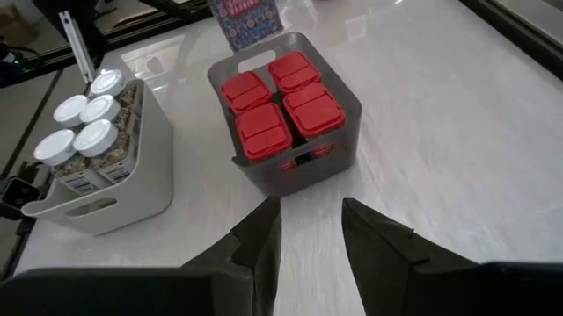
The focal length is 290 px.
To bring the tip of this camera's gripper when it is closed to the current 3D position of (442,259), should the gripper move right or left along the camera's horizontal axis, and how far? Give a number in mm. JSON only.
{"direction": "right", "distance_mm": 23}

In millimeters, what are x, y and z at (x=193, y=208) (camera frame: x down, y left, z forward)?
(62, 116, 361)

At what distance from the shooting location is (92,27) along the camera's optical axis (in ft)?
2.133

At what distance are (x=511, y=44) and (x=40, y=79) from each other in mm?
959

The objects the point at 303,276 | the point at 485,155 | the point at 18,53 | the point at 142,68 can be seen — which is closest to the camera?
the point at 303,276

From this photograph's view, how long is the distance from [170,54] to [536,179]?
2.113 ft

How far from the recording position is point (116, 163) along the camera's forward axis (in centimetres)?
31.8

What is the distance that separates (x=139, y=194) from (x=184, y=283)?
0.330 meters

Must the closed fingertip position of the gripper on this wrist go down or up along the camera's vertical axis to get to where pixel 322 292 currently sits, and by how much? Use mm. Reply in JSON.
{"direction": "down", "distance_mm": 109}

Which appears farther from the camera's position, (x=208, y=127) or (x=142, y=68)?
(x=142, y=68)

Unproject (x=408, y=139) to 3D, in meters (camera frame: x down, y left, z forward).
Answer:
(-0.025, -0.151, 0.347)

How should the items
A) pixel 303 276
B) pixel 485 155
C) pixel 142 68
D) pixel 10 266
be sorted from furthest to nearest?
pixel 142 68, pixel 10 266, pixel 485 155, pixel 303 276

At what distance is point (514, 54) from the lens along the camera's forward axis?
385 mm

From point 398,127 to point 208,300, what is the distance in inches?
14.33

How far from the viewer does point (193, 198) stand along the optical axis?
37.0 cm

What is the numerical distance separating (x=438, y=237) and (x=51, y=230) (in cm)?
49.2

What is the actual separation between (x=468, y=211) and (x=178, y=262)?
1.034ft

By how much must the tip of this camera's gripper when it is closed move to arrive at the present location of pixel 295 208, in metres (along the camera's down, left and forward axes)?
(0.038, -0.001, 0.219)

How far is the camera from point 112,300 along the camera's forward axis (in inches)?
1.37

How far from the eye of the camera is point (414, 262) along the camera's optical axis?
6.0 cm

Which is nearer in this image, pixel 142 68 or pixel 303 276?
pixel 303 276

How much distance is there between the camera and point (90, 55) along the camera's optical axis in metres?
0.665

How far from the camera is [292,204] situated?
333 mm

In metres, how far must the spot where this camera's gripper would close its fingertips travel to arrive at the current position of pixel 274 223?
0.030

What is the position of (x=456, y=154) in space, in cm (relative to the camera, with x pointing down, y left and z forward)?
(-0.5, -19.4, 32.0)

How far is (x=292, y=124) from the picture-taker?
30.2cm

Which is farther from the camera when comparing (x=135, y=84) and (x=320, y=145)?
(x=135, y=84)
